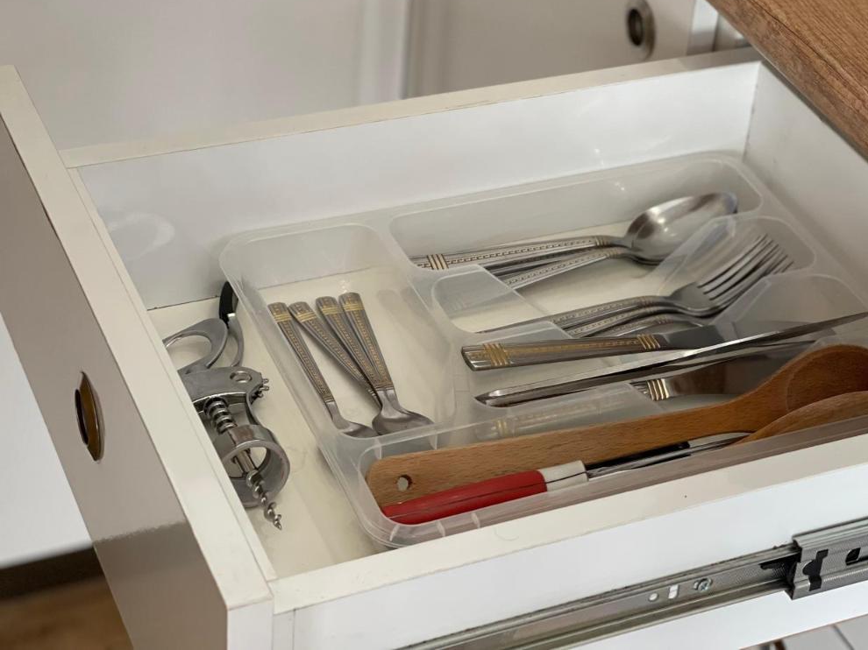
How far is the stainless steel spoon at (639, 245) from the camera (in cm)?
80.9
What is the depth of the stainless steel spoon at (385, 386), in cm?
67.4
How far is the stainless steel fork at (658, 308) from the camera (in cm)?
74.8
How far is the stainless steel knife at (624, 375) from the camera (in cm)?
68.7
